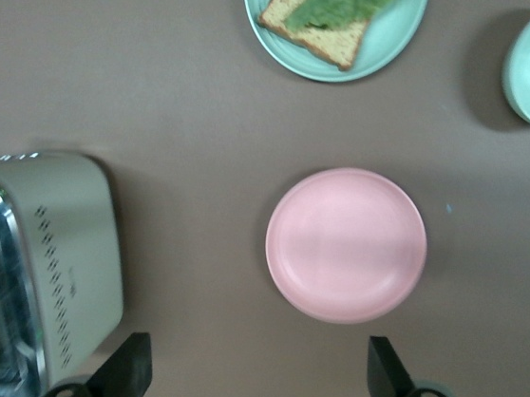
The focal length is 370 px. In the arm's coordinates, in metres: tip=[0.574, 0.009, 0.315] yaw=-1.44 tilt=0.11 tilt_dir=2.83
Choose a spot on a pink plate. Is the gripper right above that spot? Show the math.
Pink plate: at (347, 236)
Going straight down, the gripper lands at: (286, 219)
Offset right in the picture ≈ 0.078 m
Offset up in the picture ≈ -0.024 m
Picture right, in the arm's axes = (cos(yaw), sin(yaw)) = (cos(-1.44), sin(-1.44)) = (0.130, -0.991)
Picture up, in the arm's axes = (-sin(yaw), cos(yaw)) = (0.991, 0.130)
Move = offset right · picture right + offset up · picture up = 0.078 · (0.130, -0.991) + (-0.024) · (0.991, 0.130) = (-0.014, -0.080) m
New position = tip + move = (0.574, 0.009) + (-0.014, -0.080) = (0.560, -0.071) m
Length of the move = √((-0.014)² + (-0.080)²) = 0.081 m
Lined up (within 0.02 m)? 0.081 ≥ 0.02, so no
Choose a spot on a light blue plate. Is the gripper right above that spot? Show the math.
Light blue plate: at (390, 31)
Going straight down, the gripper lands at: (286, 219)
Offset right in the picture ≈ 0.123 m
Offset up in the picture ≈ 0.219 m
Picture right, in the arm's axes = (cos(yaw), sin(yaw)) = (cos(-1.44), sin(-1.44)) = (0.130, -0.991)
Picture up, in the arm's axes = (-sin(yaw), cos(yaw)) = (0.991, 0.130)
Move = offset right · picture right + offset up · picture up = 0.123 · (0.130, -0.991) + 0.219 · (0.991, 0.130) = (0.233, -0.093) m
New position = tip + move = (0.574, 0.009) + (0.233, -0.093) = (0.807, -0.084) m
Length of the move = √(0.233² + (-0.093)²) = 0.251 m
Lined up (within 0.02 m)? 0.251 ≥ 0.02, so no
